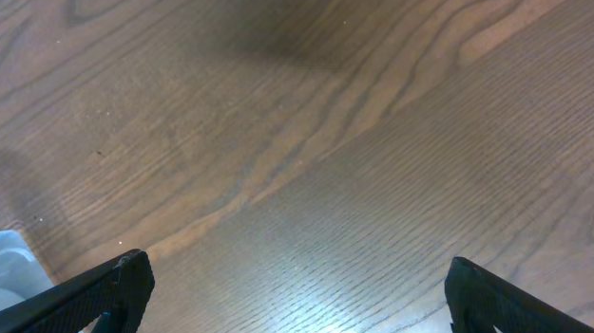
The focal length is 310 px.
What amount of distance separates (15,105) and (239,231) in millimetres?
266

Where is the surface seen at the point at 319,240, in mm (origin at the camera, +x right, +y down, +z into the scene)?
(20, 66, 276)

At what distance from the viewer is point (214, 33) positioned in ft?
0.939

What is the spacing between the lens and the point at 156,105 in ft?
0.962

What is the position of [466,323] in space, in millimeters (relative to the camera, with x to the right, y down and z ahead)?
(47, 43, 85)

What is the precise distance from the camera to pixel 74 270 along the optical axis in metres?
0.304

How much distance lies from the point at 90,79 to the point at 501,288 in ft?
1.180

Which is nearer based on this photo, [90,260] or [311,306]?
[311,306]

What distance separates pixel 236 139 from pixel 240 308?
15.7 centimetres

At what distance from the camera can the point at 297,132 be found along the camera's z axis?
0.911ft

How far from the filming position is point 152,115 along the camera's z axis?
0.294 meters

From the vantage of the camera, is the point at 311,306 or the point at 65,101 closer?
the point at 311,306

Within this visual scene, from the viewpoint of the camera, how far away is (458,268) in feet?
0.289

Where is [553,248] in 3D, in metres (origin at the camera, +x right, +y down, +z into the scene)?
(0.212, 0.067, 0.253)

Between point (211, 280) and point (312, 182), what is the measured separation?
13.2cm

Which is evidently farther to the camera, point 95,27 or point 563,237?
point 95,27

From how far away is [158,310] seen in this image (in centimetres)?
29.4

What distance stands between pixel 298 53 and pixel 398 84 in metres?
0.092

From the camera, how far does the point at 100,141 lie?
0.300m

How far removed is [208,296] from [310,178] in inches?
5.78

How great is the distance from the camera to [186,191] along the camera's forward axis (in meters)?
0.290
